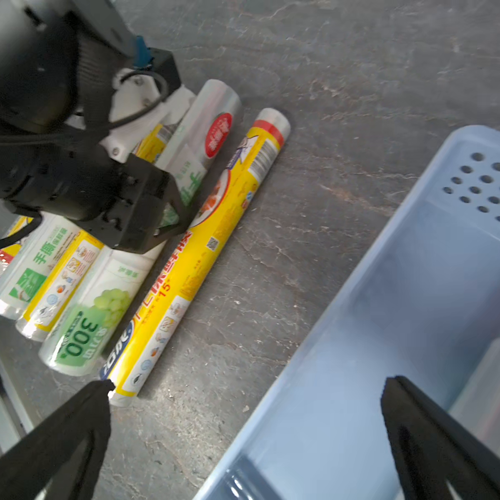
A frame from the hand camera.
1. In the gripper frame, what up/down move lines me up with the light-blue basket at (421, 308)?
0.070 meters down
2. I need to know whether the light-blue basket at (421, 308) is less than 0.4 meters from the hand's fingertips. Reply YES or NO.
YES
